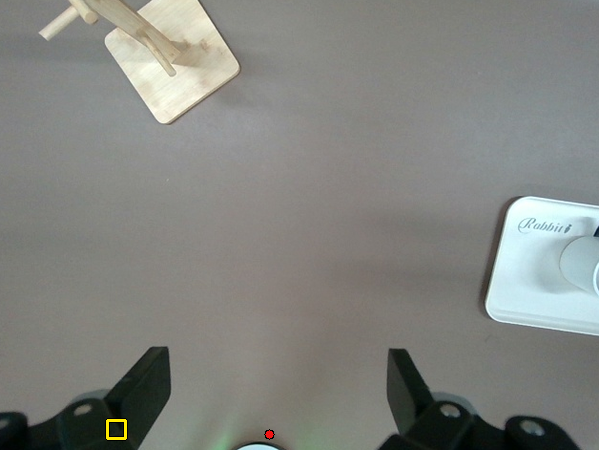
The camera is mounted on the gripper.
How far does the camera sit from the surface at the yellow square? It's roughly 0.092 meters from the lens.
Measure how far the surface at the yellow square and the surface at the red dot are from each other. I'd say 0.698 meters.
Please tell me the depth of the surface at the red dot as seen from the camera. Estimated at 0.698 meters.
